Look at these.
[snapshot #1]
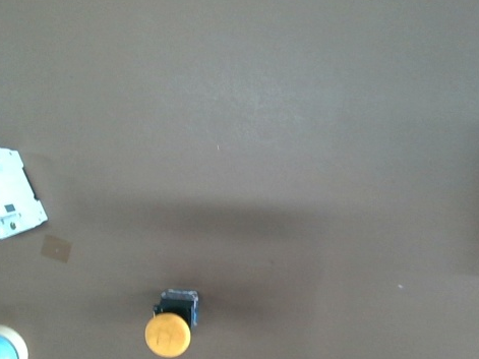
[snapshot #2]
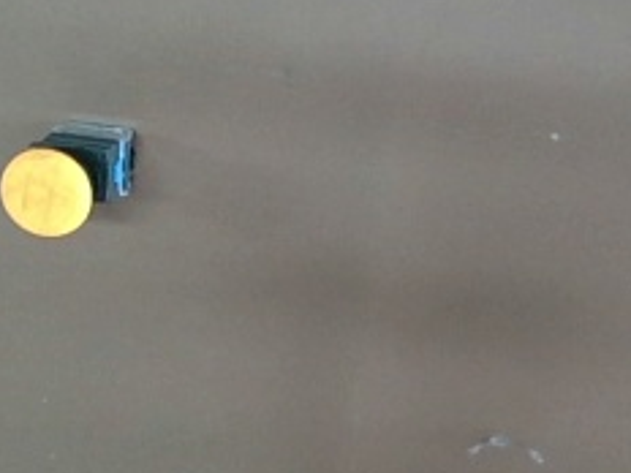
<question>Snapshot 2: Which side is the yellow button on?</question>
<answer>Left.</answer>
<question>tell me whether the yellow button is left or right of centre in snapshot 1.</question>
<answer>Left.</answer>
